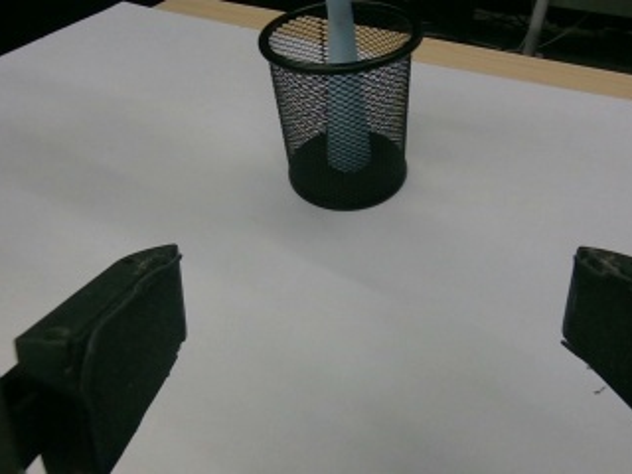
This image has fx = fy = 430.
What depth does the camera see the spot at pixel column 478, row 405 at, in centimetres?
About 19 centimeters.
The spot at pixel column 415, row 378 — depth, in centimetres?
About 20 centimeters.
Distance, the spot at pixel column 478, row 405 to the spot at pixel column 415, row 378, in centimetres?
About 3 centimeters.
